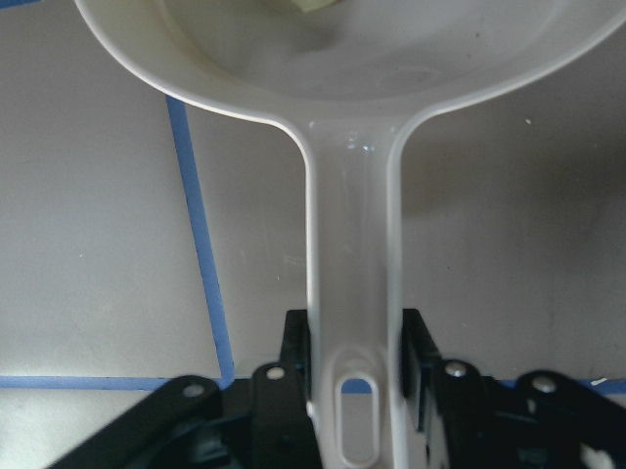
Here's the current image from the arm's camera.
Could you check which is nearer to the camera, pixel (219, 120) or pixel (181, 419)? Reply in plain English.
Answer: Pixel (181, 419).
Pick the farther one: pixel (321, 17) or pixel (433, 337). Reply in plain English.
Answer: Pixel (433, 337) is further away.
I need to know: is pixel (218, 320) over 0.7 m from the camera?
Answer: Nope
What is the direct line distance between pixel (219, 120) and pixel (321, 17)? Reply in plain English.
Answer: Looks like 0.076 m.
Depth reading at pixel (282, 372)? Reply in plain English.
Answer: Looks like 0.111 m.
Tell me the distance between the camera and pixel (103, 321). Reply in plain English.
Answer: That's 0.291 m.
